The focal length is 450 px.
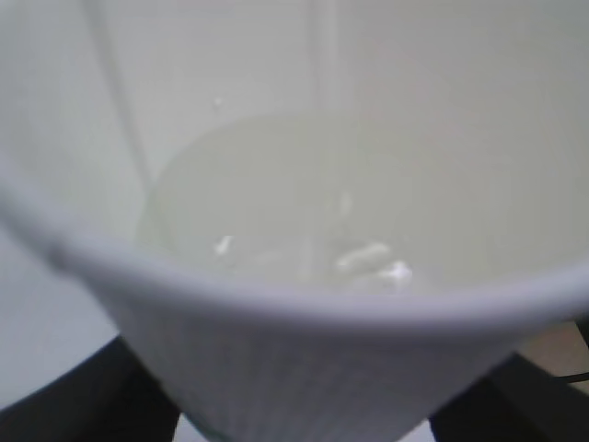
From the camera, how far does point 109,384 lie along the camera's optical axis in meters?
0.077

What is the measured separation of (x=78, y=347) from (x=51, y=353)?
1.5 cm

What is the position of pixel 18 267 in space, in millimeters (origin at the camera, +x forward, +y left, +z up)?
(332, 200, -45)

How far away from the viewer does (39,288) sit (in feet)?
1.049

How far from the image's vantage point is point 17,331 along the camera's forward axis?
296 mm

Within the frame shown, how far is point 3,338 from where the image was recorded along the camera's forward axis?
0.956 ft

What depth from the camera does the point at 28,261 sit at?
336 mm

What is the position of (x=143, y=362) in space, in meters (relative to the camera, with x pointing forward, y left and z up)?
(0.085, 0.028, -0.029)

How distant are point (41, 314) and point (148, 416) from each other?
0.263 m

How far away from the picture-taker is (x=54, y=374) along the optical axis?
0.910ft

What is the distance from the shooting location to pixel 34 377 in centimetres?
27.5

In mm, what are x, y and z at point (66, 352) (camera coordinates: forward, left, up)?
(287, 143, -92)

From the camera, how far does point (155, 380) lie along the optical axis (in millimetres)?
88

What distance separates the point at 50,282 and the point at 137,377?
283 mm

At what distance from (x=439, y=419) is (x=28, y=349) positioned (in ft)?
0.914

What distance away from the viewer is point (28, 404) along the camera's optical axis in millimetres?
72
